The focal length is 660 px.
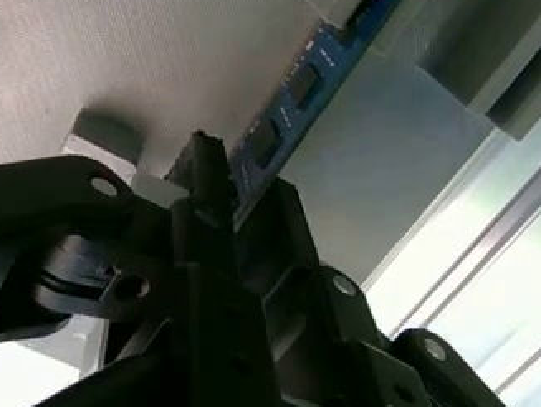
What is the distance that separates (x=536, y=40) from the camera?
0.136m

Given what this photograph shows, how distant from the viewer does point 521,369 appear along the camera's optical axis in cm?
21.6

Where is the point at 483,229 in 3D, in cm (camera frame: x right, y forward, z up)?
(5.8, 18.9, -0.7)

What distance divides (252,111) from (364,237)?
47 mm

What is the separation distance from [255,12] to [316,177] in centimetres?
4.4

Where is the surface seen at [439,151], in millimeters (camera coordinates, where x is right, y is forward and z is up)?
(41, 169, 13)

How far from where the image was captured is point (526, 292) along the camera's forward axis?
20.1cm

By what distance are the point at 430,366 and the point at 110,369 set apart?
6.4 centimetres

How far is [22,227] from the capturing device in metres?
0.094

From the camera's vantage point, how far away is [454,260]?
193 millimetres

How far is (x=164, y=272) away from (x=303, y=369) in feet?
0.096

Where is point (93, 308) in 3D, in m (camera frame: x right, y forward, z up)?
(-0.030, 0.108, -0.018)

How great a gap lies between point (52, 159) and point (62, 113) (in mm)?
42

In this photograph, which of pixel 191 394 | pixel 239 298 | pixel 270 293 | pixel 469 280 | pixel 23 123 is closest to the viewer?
pixel 191 394

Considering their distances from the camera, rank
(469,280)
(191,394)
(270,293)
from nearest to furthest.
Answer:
(191,394), (270,293), (469,280)

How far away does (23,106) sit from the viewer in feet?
0.494

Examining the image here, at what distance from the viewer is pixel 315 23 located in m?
0.151

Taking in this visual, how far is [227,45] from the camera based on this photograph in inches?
5.91

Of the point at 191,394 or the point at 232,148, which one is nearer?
the point at 191,394

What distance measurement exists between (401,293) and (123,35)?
0.108 metres

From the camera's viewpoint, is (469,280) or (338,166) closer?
(338,166)

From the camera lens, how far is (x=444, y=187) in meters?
0.175
